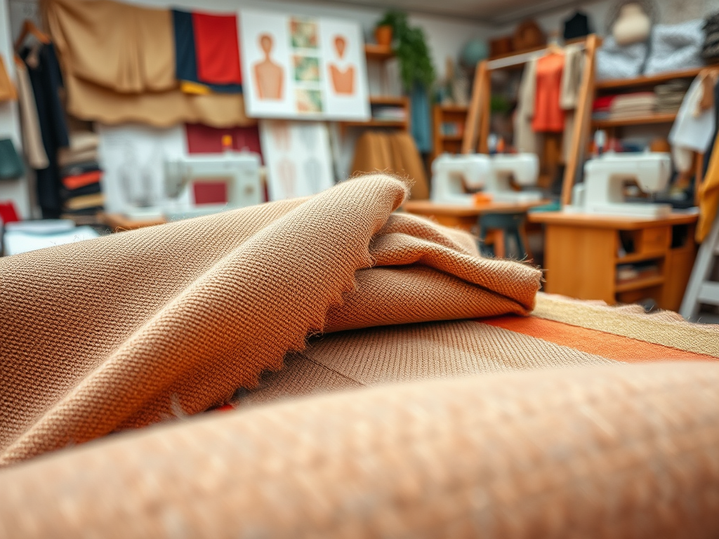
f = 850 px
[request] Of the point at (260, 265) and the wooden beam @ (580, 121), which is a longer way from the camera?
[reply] the wooden beam @ (580, 121)
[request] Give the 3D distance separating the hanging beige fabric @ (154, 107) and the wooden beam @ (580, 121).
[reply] around 2.37 m
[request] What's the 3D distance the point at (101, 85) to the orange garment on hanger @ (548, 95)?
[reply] around 2.51 m
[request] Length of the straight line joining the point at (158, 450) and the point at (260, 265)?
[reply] around 0.51 m
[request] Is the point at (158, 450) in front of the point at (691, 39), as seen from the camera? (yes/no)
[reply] yes
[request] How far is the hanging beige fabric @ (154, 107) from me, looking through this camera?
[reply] around 4.77 m
